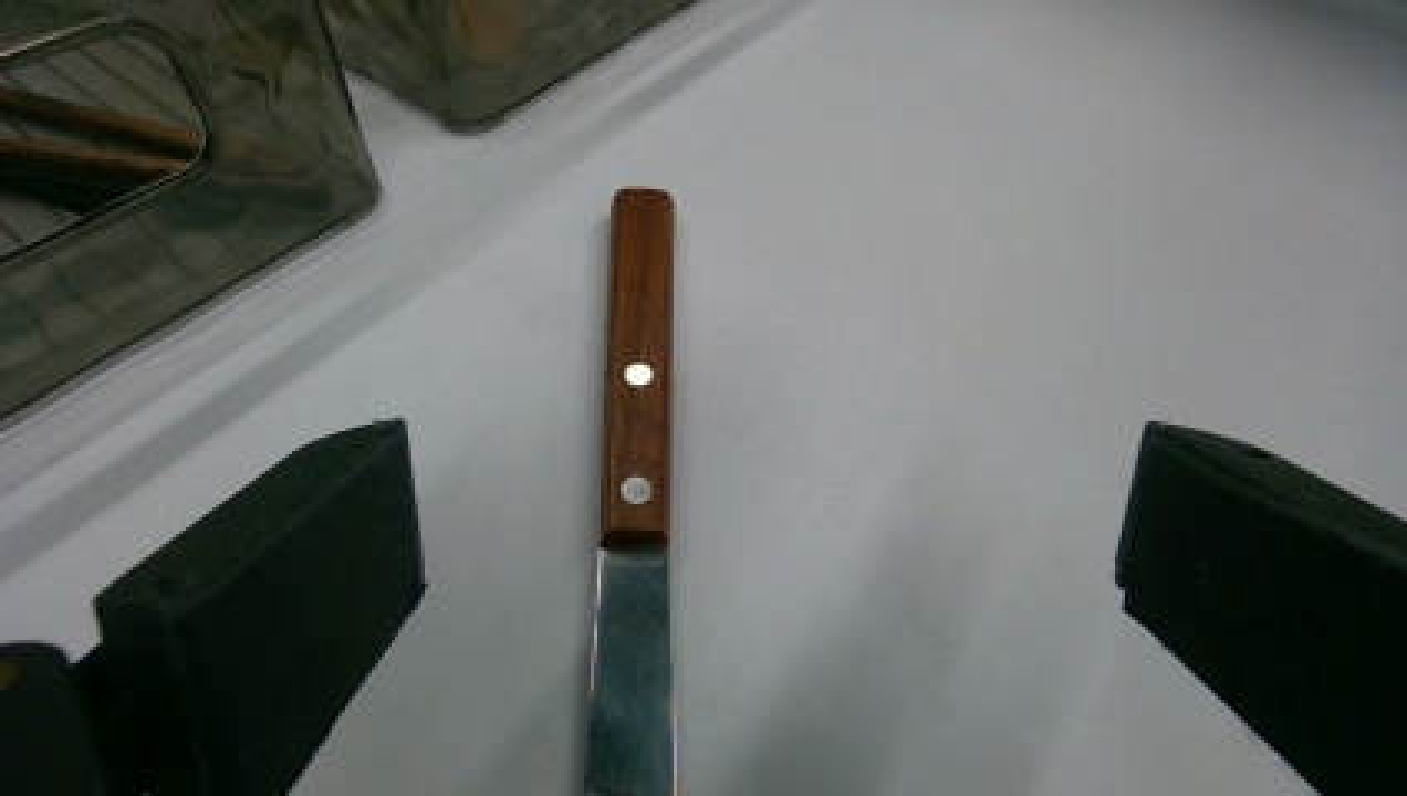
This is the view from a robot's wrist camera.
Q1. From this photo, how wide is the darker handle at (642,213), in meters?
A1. 0.013m

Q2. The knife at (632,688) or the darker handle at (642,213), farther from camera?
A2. The darker handle sits farther back.

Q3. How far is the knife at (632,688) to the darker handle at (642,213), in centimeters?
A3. ~11.3cm

